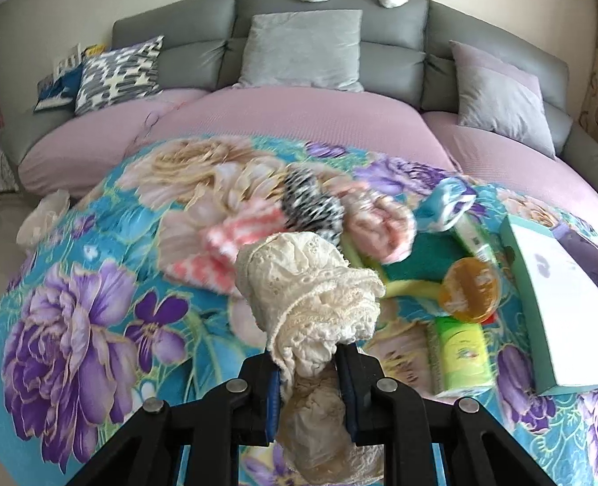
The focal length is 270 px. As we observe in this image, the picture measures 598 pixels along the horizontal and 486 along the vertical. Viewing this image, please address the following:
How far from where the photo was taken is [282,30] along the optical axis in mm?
728

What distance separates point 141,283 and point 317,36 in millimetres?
897

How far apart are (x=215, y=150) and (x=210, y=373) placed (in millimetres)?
346

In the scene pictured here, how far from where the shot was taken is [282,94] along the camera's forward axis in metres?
0.666

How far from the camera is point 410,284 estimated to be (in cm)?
20.9

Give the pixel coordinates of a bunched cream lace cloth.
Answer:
[309, 287]

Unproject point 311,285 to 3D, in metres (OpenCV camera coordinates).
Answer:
(0.005, 0.018, 0.112)

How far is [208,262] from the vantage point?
0.223 meters

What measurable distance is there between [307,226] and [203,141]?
339 mm

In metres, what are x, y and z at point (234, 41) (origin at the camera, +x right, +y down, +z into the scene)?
(-0.272, -0.841, 0.884)

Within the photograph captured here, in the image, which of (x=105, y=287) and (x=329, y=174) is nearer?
(x=105, y=287)

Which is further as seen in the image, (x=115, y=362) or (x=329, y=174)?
(x=329, y=174)

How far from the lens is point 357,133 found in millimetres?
497

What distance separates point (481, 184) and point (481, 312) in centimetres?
32.2

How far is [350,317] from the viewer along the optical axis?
108mm

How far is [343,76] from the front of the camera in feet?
2.409

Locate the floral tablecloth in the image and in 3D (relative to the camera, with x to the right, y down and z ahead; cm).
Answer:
(78,315), at (-21.3, 6.4, 19.2)

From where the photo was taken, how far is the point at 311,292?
0.358 ft
